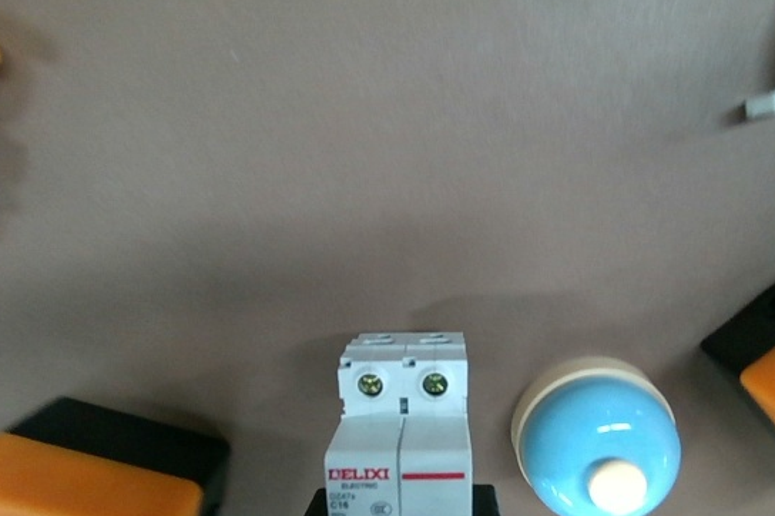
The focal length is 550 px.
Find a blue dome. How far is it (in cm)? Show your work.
Location: (597, 445)
Opposite edges: (535, 380), (659, 504)
Size in pixels = √((659 − 535)² + (504 − 380)²) = 175 px
Real size ≈ 6.2 cm
Depth = focal length × real size / size in pixels = 550 × 6.2 / 175 = 19.5 cm
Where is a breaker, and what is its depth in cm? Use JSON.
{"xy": [402, 448], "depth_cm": 14.2}
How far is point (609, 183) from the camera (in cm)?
20.0
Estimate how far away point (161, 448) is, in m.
0.216
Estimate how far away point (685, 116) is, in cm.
19.3
